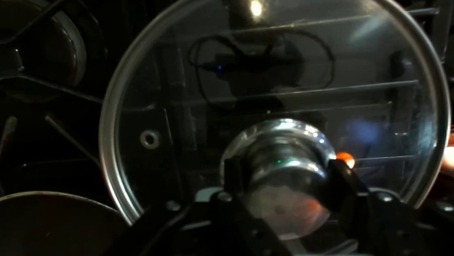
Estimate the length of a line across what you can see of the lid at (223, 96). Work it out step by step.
Physical size ≈ 17.5 cm
Edge pixels: (103, 104), (446, 83)
Size in pixels = √((446 - 103)² + (104 - 83)²) = 344 px
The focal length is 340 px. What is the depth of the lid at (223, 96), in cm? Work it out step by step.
Depth = focal length · physical size / size in pixels = 340 · 17.5 / 344 = 17.3 cm
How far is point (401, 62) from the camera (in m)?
0.174
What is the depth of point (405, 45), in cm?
16.9
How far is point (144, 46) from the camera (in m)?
0.167
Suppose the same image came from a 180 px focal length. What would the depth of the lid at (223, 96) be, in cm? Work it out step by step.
Depth = focal length · physical size / size in pixels = 180 · 17.5 / 344 = 9.2 cm
